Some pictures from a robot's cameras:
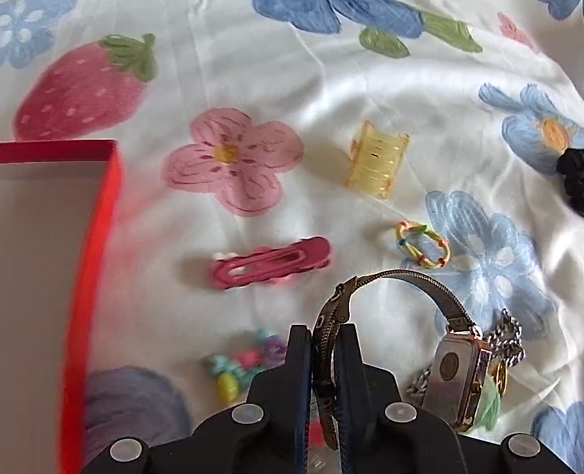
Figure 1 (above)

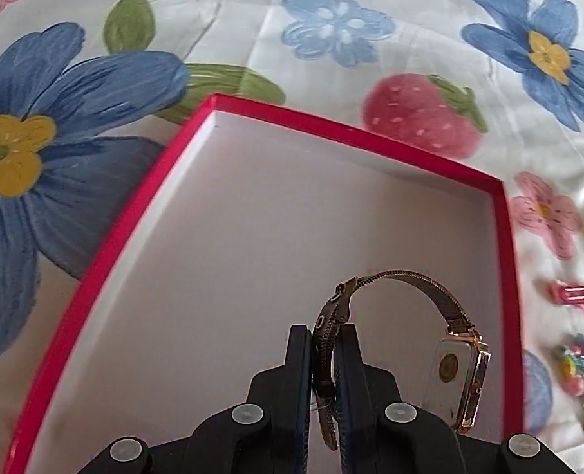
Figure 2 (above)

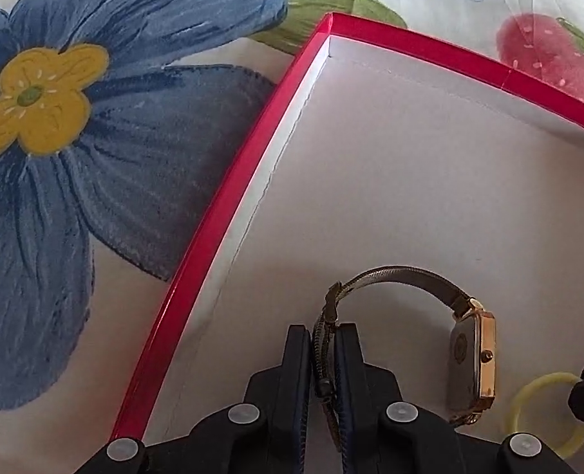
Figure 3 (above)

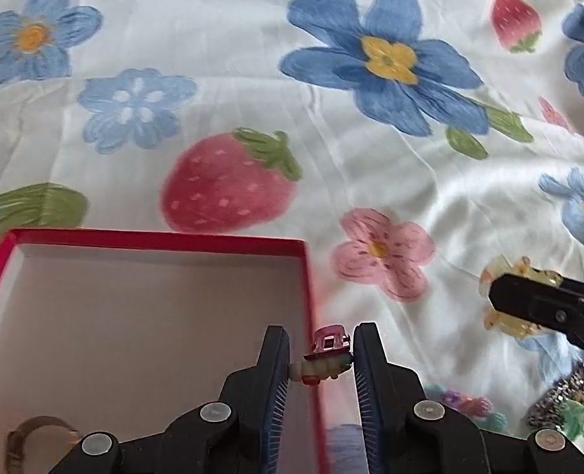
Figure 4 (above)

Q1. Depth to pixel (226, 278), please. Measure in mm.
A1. 254

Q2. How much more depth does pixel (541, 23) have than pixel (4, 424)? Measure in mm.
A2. 352

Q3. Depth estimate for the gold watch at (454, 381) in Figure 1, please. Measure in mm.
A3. 116

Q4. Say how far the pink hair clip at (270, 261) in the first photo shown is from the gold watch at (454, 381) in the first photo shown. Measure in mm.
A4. 106

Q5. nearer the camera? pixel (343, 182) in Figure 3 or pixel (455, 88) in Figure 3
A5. pixel (343, 182) in Figure 3

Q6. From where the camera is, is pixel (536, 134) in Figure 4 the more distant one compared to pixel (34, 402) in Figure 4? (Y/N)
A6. Y

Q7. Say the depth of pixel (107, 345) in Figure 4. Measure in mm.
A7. 213

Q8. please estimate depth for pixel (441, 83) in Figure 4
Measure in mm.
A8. 475

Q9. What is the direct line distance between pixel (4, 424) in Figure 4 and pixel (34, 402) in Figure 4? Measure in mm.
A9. 26

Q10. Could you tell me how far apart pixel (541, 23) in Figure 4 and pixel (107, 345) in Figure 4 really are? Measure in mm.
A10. 761

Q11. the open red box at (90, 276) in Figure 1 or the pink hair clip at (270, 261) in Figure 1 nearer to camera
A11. open red box

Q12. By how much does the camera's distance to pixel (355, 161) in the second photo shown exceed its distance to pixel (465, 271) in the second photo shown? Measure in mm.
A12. 36

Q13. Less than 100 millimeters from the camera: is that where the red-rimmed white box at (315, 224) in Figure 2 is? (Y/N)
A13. N

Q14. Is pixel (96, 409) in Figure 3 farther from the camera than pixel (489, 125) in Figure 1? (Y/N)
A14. N

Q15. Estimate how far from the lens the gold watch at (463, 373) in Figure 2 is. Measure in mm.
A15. 115

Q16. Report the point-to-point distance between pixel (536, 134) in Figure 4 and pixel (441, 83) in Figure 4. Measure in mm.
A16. 155

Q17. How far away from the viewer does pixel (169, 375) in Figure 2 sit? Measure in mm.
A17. 172

